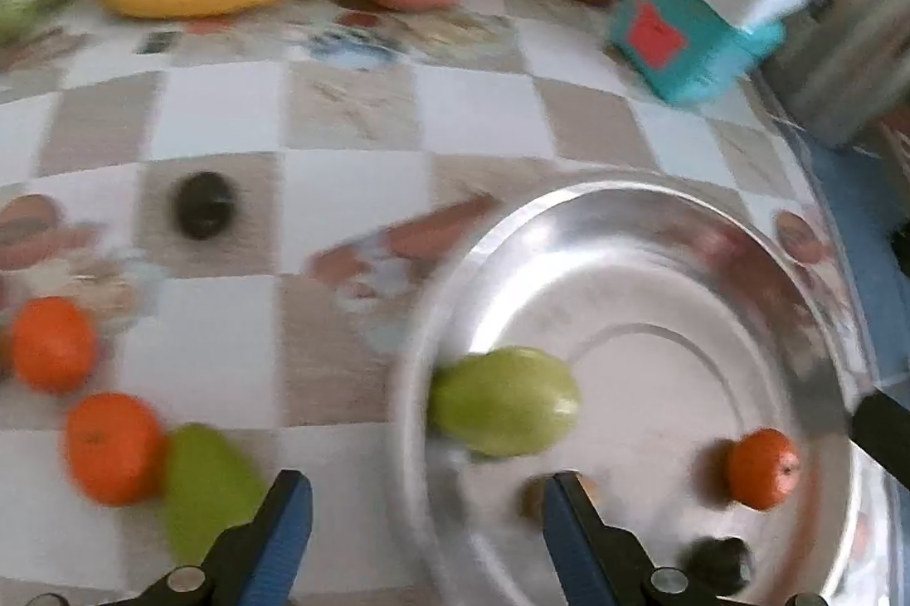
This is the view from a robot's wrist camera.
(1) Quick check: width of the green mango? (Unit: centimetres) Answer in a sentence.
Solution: I'd put it at 3.8 cm.
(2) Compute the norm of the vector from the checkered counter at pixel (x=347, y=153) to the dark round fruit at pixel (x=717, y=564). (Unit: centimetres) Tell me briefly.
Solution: Around 24.6 cm, point to point.
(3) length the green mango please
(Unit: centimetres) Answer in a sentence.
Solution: It measures roughly 5.3 cm.
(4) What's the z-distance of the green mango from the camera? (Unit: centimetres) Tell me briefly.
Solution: Looks like 16.3 cm.
